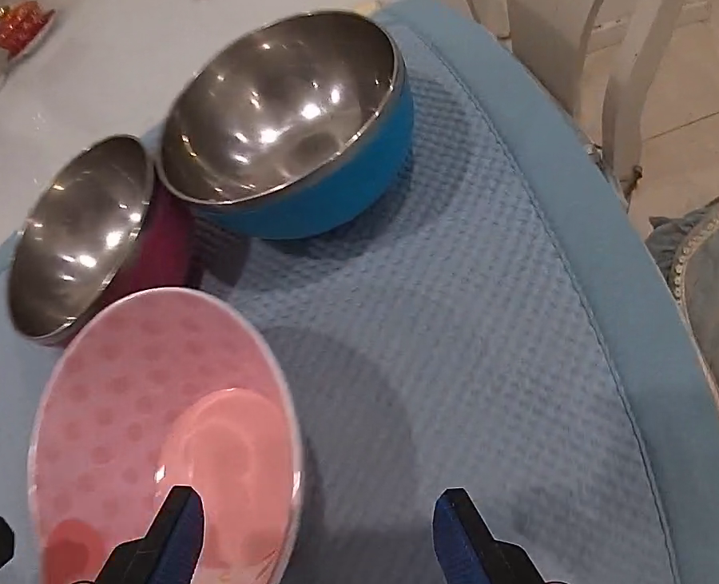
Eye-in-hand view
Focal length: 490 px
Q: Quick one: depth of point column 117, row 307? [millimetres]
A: 162 mm
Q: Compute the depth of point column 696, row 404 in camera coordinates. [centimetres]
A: 14.6 cm
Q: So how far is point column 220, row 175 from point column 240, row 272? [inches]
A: 1.9 in
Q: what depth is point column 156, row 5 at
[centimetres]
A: 44.6 cm
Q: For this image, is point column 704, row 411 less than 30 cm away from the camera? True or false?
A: True
